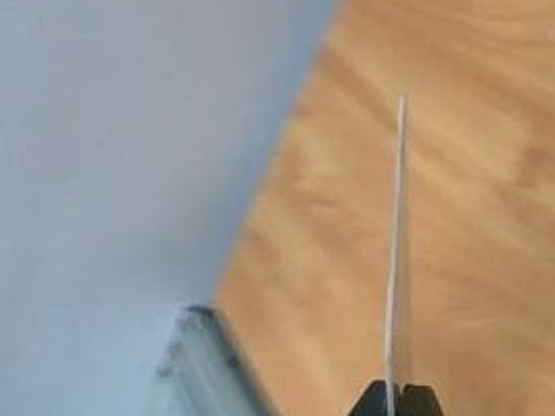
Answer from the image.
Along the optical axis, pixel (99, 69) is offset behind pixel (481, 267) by 9.8 in.
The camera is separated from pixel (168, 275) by 34.3 in.
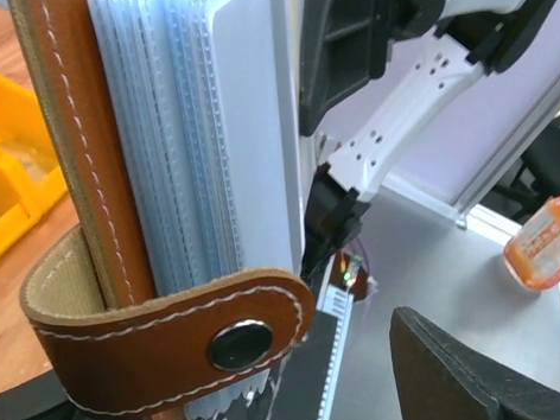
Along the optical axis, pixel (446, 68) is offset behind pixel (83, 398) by 19.0 in.
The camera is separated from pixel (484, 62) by 21.0 in.
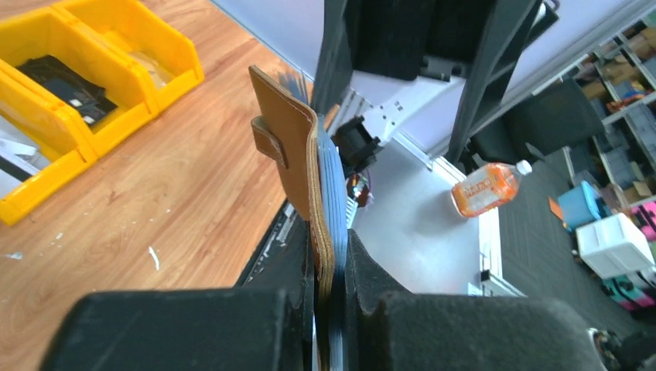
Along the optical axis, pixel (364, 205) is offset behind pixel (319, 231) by 24.1 in.
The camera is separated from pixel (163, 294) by 1.3 in.
